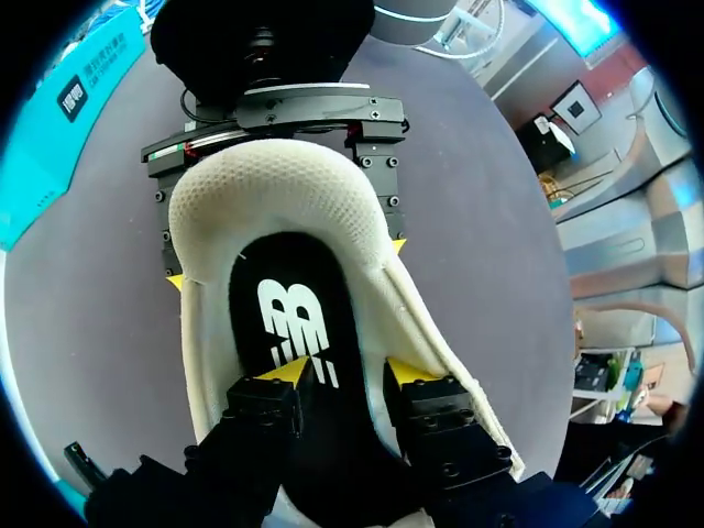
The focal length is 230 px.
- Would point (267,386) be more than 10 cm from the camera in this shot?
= No.
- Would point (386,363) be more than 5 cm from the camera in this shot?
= Yes.
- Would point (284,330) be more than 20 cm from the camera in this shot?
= No.
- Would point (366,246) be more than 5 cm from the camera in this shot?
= Yes.
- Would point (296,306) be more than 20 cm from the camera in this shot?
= No.
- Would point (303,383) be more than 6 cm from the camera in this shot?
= Yes.
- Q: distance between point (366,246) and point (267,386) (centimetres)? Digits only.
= 6.5
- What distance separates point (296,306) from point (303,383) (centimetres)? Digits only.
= 3.6
